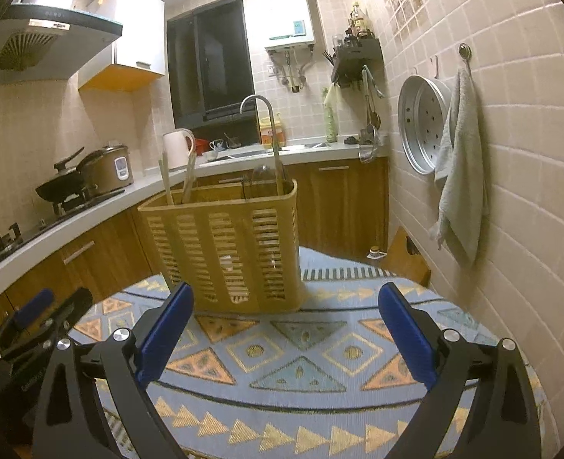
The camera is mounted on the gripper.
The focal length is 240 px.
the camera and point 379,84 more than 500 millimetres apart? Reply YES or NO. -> YES
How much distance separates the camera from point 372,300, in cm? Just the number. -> 27.5
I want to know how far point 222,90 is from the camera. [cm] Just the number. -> 154.0
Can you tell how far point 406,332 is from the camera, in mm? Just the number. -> 79
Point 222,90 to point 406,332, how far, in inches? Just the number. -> 74.7
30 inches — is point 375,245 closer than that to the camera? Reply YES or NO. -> NO
